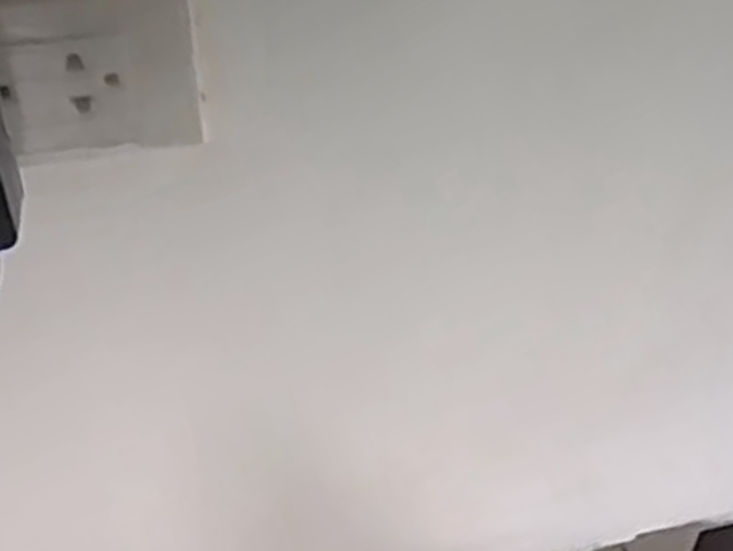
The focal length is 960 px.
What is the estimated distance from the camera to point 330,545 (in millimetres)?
670

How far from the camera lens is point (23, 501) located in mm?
590

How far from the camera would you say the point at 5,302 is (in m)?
0.575

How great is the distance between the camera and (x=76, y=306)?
60.1cm

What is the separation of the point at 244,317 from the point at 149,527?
0.499ft

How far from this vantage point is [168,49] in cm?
35.1

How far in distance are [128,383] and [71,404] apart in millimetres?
38

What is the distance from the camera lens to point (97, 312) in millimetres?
609

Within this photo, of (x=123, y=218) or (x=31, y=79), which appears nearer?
(x=31, y=79)

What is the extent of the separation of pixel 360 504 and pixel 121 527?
0.167 metres

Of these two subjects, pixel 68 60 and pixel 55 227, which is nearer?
pixel 68 60

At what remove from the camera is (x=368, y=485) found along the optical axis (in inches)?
26.99

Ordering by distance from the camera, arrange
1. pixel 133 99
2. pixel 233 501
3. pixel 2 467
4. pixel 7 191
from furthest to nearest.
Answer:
pixel 233 501 → pixel 2 467 → pixel 133 99 → pixel 7 191

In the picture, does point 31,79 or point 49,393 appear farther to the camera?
point 49,393

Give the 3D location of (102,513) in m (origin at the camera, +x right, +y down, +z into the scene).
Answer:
(-0.170, 0.153, 0.614)

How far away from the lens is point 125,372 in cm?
62.0

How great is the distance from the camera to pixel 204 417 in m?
0.645

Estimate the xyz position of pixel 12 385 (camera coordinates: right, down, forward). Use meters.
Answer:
(-0.217, 0.067, 0.580)

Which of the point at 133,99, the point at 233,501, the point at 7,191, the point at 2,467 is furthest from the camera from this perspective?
the point at 233,501

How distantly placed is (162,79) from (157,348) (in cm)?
30.6

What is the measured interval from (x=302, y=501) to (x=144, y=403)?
13.2cm

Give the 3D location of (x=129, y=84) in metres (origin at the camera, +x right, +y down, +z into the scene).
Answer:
(-0.089, -0.072, 0.355)

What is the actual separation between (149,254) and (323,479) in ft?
0.656
